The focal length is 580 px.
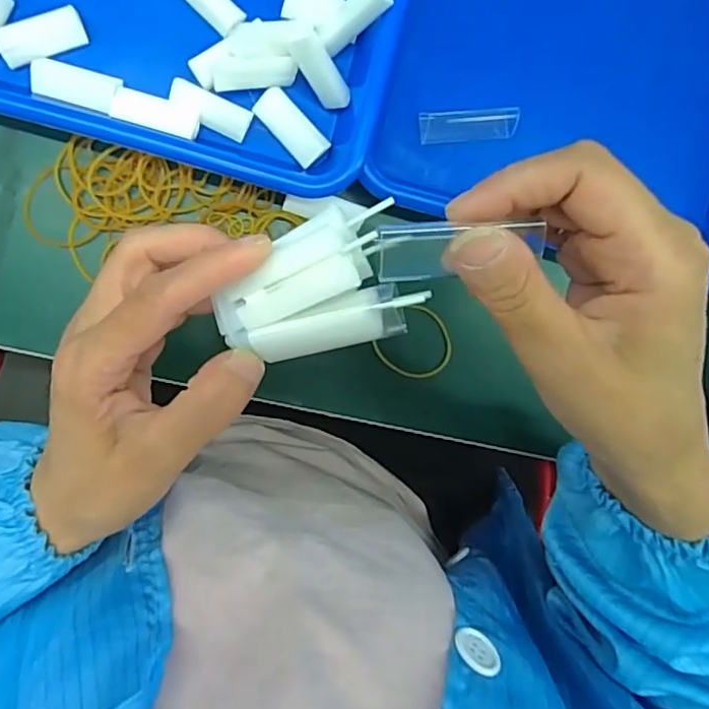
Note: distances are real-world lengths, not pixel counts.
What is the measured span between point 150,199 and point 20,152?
0.250ft

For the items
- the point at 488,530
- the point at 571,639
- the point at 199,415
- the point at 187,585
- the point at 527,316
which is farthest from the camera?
the point at 488,530

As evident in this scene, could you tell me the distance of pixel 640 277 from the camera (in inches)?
7.10

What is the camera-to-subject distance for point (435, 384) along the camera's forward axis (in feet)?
1.156

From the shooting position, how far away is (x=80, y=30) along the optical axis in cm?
27.8

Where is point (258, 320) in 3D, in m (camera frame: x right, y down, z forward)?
(-0.036, -0.014, 0.207)

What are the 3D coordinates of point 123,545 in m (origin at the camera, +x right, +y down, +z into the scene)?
(-0.107, 0.084, 0.270)

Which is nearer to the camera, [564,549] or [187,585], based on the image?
[187,585]

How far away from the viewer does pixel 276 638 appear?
251 mm

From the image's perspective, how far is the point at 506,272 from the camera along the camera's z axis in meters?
0.179

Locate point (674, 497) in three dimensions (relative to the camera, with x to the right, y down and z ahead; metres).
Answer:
(0.108, 0.045, 0.225)

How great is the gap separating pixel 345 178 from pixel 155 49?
131mm

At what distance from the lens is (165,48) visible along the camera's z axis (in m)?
0.293

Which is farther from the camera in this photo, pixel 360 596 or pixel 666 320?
pixel 360 596

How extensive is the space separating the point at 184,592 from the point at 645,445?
0.612 ft

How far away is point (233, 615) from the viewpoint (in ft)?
0.836

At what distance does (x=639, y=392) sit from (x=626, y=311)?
0.025 m

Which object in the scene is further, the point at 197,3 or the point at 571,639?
the point at 571,639

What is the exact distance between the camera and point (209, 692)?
0.231 metres

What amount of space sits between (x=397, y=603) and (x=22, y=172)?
292 mm

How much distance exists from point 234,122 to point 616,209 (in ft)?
0.698

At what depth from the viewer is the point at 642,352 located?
19.1 centimetres

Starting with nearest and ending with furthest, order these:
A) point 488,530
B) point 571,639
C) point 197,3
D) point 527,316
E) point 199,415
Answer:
point 527,316 → point 199,415 → point 197,3 → point 571,639 → point 488,530
